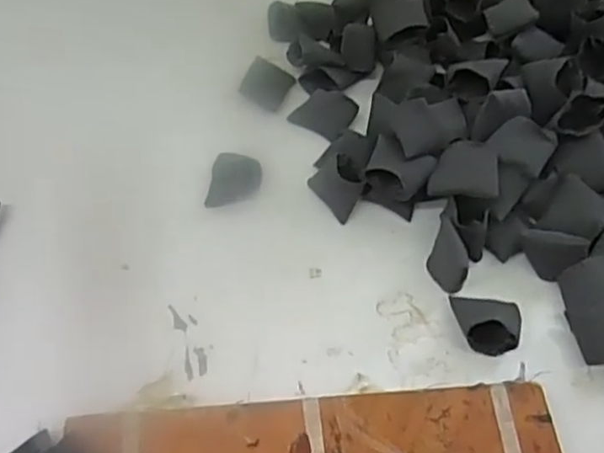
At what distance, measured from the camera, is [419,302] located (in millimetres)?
429

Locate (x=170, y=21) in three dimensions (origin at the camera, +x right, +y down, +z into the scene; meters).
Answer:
(-0.130, -0.202, 0.642)

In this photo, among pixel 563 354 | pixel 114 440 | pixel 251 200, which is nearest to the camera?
pixel 114 440

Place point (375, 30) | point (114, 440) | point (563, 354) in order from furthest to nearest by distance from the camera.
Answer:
point (375, 30), point (563, 354), point (114, 440)

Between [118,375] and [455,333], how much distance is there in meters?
0.209

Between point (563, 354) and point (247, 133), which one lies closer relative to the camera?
point (563, 354)

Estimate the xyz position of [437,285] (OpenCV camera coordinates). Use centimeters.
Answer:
(8.8, 3.9, 43.4)

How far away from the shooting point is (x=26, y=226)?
0.446 meters

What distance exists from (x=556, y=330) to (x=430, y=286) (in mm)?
80

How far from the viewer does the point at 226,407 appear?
373mm

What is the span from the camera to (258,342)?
409 mm

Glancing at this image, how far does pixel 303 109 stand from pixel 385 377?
219 mm

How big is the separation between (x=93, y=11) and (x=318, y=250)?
350 millimetres

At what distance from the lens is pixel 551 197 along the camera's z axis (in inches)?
17.49

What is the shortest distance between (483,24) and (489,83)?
0.293 feet

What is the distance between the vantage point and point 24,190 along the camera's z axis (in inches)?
18.32

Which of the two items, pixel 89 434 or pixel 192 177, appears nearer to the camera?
pixel 89 434

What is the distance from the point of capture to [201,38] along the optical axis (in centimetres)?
64.6

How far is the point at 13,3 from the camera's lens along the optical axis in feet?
1.941

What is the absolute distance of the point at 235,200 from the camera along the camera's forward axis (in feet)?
1.540

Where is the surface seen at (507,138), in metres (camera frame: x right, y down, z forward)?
(0.136, -0.058, 0.443)

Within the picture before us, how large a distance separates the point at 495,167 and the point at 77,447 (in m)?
0.304
